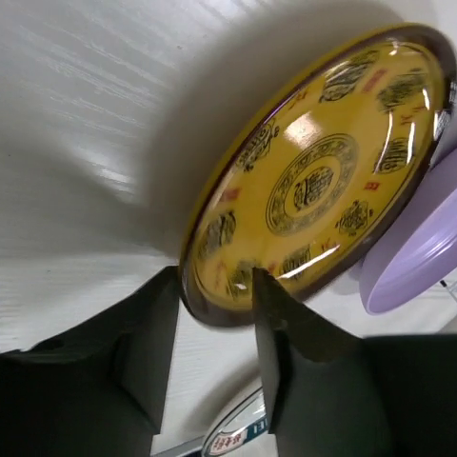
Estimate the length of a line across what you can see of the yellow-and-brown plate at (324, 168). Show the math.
Real size ≈ 14.4 cm
Opposite edges: (196, 317), (440, 33)
Size in the image = √((440 - 196)² + (317 - 33)²) = 374 px
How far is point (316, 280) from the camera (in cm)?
22.2
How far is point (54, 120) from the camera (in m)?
0.09
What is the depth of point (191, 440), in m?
0.39
